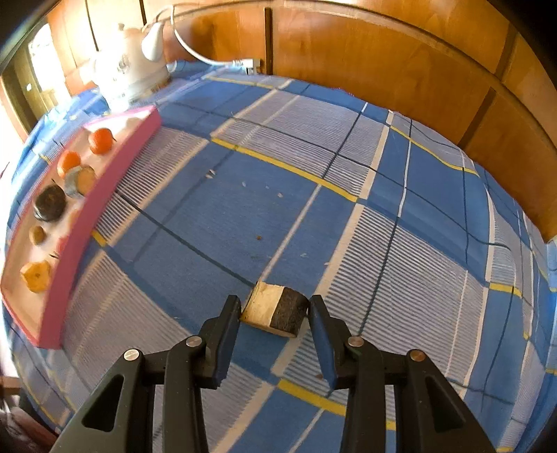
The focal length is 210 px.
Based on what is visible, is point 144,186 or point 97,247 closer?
point 97,247

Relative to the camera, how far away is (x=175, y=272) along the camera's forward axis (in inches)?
5.72

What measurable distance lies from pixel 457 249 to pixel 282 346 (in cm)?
19.0

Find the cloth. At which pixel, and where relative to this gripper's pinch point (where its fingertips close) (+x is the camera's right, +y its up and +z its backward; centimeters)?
[313, 167], offset (3.6, 10.8, -6.3)

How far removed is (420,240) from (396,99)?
26.6 centimetres

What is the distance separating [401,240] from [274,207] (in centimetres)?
11.3

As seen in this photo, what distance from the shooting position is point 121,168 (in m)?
0.18

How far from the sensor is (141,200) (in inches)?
6.86

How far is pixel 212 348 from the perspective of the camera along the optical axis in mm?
73

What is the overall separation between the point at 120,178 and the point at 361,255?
24.8 cm

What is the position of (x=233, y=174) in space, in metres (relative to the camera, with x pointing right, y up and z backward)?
(-0.038, 0.064, -0.188)

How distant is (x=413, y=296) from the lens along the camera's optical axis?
13.9cm

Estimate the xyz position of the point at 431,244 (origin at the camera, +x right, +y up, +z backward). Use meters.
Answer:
(0.144, -0.001, -0.158)

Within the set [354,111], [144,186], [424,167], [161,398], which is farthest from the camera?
[354,111]

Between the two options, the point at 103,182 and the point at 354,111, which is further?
the point at 354,111

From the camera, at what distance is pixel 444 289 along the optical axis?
0.14 meters

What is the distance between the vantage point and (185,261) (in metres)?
0.15

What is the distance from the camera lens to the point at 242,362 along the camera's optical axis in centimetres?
11.9
